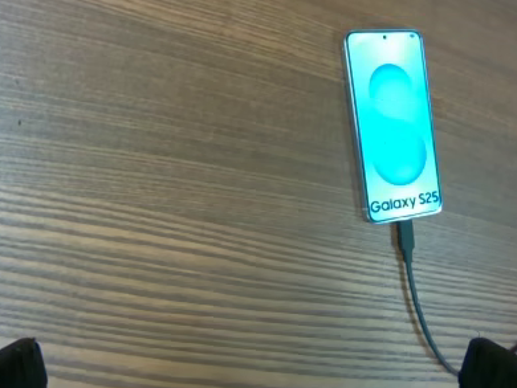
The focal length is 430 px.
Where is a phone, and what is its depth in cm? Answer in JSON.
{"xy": [383, 52], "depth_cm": 32.8}
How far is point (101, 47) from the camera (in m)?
0.268
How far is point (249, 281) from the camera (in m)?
0.299
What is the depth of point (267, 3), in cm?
30.5
